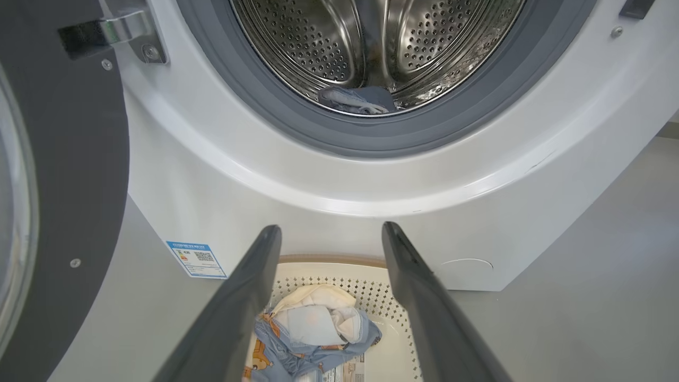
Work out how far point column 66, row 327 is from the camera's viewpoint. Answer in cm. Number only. 20
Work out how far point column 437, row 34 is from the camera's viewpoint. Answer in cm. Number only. 48
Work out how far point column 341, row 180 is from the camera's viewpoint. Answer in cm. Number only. 32
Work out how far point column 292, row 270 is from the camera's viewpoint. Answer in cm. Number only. 39
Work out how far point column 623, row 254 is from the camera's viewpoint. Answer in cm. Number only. 56
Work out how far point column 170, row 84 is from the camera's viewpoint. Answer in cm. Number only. 24
